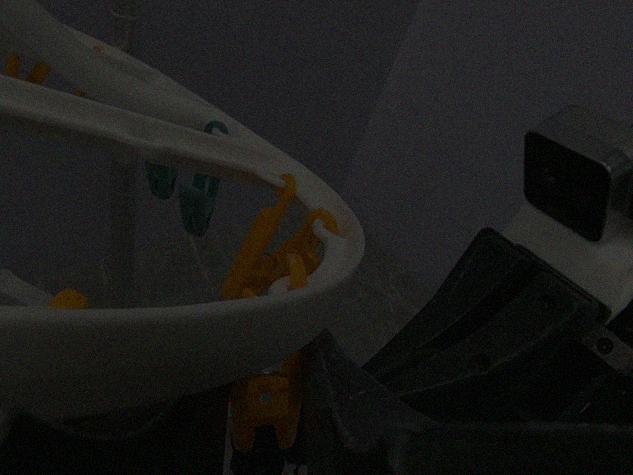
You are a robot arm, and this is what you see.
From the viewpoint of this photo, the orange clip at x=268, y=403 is 4.9 inches away.
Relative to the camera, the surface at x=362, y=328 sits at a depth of 30.8 inches.
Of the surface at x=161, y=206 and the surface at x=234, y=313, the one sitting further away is the surface at x=161, y=206.
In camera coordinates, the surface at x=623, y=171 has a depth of 7.3 inches.
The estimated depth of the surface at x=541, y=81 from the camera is 28.6 inches.
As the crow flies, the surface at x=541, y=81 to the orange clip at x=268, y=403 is 28.8 inches.
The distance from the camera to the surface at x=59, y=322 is 2.5 inches.
